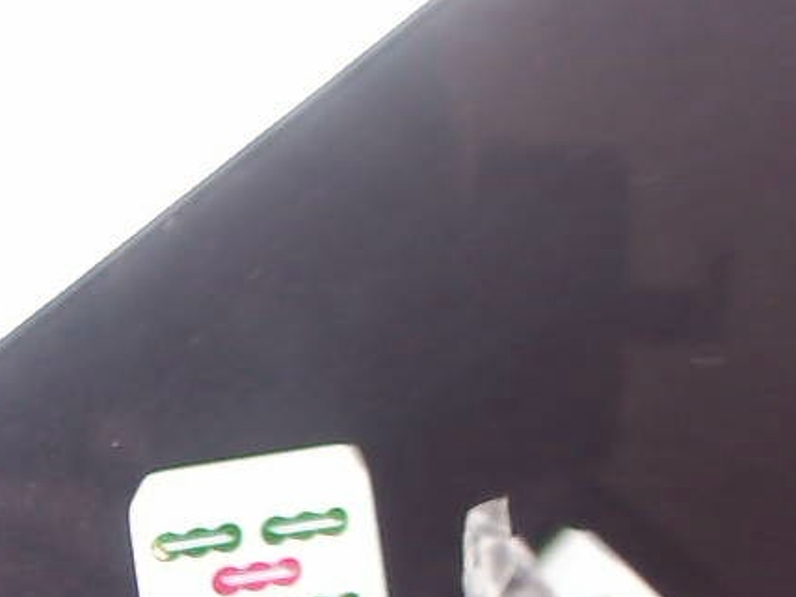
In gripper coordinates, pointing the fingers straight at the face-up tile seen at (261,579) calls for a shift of 0.4 cm to the right and 5.6 cm down.
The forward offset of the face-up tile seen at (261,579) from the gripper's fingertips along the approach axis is 4.2 cm.
